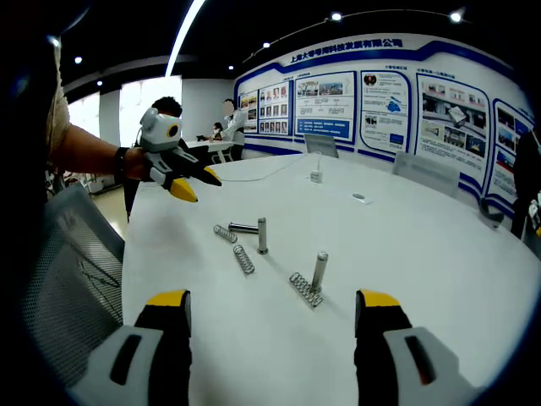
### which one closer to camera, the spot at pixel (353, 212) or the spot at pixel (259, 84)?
spot at pixel (353, 212)

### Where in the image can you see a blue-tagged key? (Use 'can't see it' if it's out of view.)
can't see it

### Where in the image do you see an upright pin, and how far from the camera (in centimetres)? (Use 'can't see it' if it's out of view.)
(319, 271), 18 centimetres

